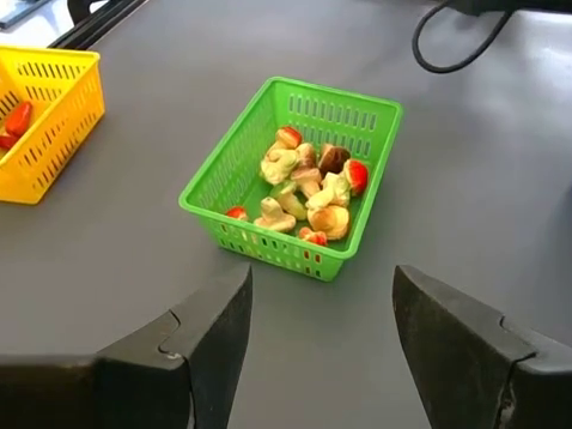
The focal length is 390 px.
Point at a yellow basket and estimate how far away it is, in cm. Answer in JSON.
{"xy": [10, 76], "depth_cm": 37.7}
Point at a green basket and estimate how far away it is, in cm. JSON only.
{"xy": [347, 119], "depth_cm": 31.7}
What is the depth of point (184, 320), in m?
0.071
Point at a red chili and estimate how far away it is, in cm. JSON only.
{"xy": [17, 124], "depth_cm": 36.4}
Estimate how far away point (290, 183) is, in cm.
28.4
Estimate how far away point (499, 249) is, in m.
0.282
